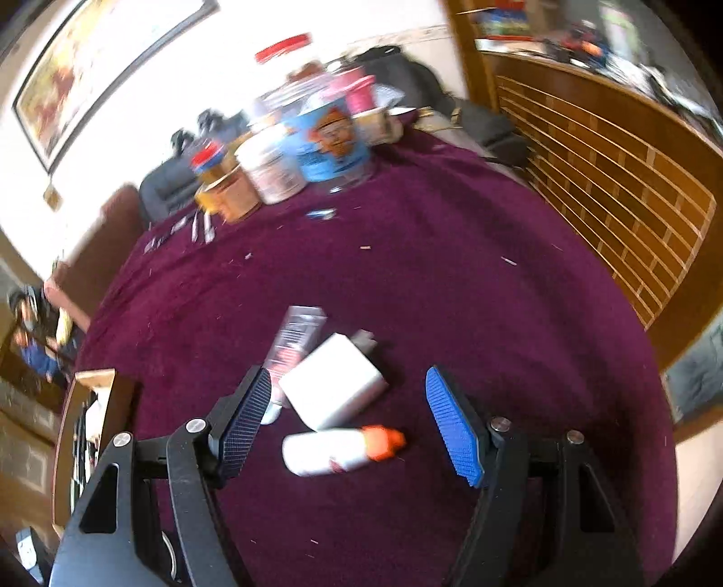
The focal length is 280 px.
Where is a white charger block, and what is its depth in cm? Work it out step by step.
Position in the image: (335, 382)
Edge pixels: (307, 356), (356, 414)
Apparent span = sqrt((356 - 307)^2 + (414 - 356)^2) = 76 px
Real span: about 5.1 cm
Distance = focal length * real span / apparent span = 280 * 5.1 / 76 = 18.8 cm
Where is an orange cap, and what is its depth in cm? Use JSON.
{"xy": [382, 441], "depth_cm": 14.8}
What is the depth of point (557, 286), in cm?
16.6
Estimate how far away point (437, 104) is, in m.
1.073
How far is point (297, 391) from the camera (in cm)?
17.6
